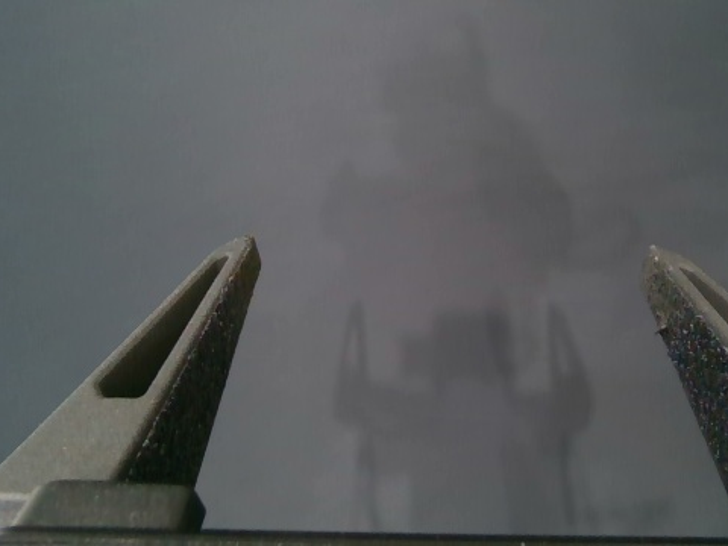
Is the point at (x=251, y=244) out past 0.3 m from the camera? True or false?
False
